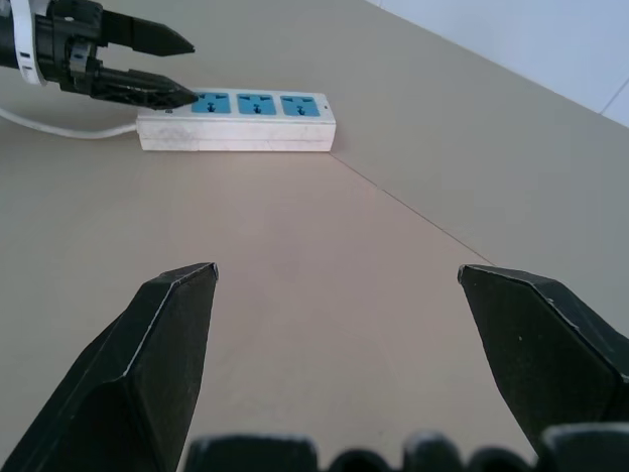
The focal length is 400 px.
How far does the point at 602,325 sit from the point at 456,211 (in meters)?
0.35

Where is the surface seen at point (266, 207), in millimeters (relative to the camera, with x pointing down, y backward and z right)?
(-25, -351, -42)

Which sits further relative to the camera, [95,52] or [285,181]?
[285,181]

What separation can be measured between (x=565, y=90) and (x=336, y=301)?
52.6cm

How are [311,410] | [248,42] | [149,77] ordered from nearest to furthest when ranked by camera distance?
[311,410] < [149,77] < [248,42]

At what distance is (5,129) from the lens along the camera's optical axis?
1.111ft

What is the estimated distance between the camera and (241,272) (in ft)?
0.97

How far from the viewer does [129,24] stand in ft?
1.04

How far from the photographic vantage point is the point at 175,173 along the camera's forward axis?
1.159 ft

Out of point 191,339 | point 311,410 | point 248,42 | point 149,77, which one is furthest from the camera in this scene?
point 248,42

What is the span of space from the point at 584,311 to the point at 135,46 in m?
0.38

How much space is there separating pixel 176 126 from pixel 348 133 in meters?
0.19

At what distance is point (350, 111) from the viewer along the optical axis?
48.4 cm

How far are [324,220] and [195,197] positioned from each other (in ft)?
0.37

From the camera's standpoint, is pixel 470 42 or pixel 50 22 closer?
pixel 50 22

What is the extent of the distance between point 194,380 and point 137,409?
24mm

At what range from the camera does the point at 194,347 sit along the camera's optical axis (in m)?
0.08

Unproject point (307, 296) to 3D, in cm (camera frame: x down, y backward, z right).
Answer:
(4.4, -29.4, -0.5)

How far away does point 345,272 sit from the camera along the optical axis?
0.32 m

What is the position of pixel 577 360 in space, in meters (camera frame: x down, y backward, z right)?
(0.020, -0.064, 0.042)

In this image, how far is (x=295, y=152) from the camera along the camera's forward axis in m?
0.41

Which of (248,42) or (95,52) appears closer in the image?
(95,52)

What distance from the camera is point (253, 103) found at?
0.38m
